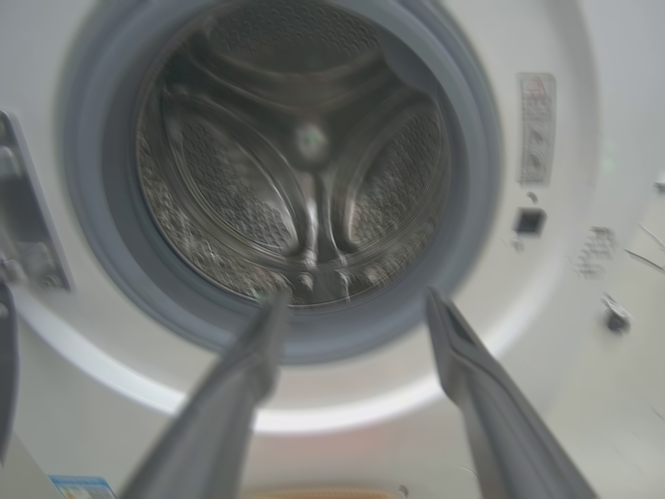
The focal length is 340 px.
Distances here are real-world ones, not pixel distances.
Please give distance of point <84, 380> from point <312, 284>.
Around 247 millimetres.
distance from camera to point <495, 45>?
Its depth is about 221 millimetres.
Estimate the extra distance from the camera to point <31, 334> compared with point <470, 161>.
64 millimetres more distance.
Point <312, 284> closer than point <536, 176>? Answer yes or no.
no
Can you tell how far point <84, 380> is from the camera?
It's roughly 346 millimetres from the lens.
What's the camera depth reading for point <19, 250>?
It's about 282 millimetres away.
